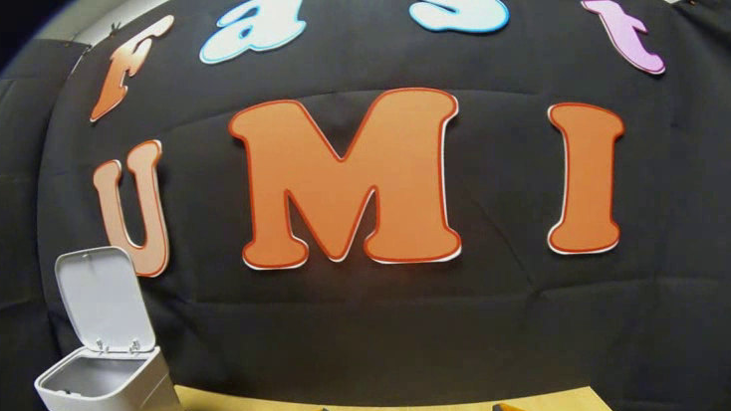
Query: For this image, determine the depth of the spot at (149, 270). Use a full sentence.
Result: From the lens, the spot at (149, 270) is about 58 centimetres away.
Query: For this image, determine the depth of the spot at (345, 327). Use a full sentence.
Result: From the lens, the spot at (345, 327) is about 55 centimetres away.
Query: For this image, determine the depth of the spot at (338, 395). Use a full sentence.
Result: From the lens, the spot at (338, 395) is about 57 centimetres away.
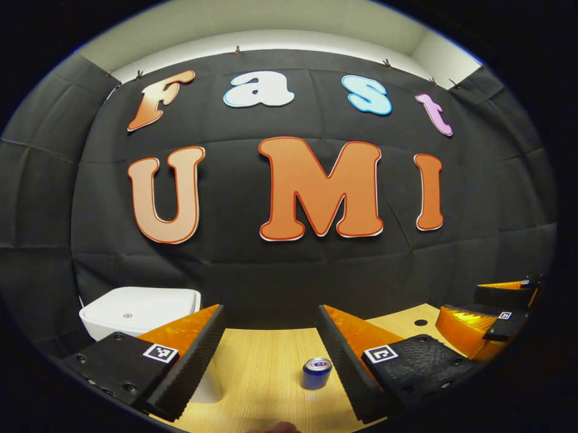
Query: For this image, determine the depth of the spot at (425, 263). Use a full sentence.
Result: From the lens, the spot at (425, 263) is about 60 centimetres away.
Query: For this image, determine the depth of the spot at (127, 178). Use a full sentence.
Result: From the lens, the spot at (127, 178) is about 54 centimetres away.
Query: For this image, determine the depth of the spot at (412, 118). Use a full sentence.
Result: From the lens, the spot at (412, 118) is about 58 centimetres away.
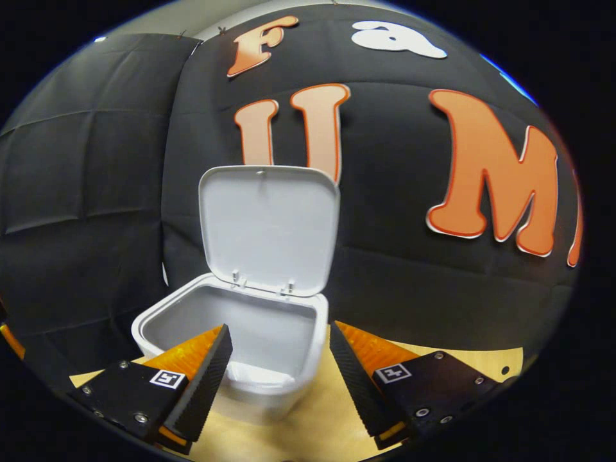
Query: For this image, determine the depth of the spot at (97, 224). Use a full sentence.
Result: From the lens, the spot at (97, 224) is about 42 centimetres away.
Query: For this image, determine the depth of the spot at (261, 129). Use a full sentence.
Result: From the lens, the spot at (261, 129) is about 44 centimetres away.
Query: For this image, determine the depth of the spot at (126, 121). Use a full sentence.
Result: From the lens, the spot at (126, 121) is about 38 centimetres away.
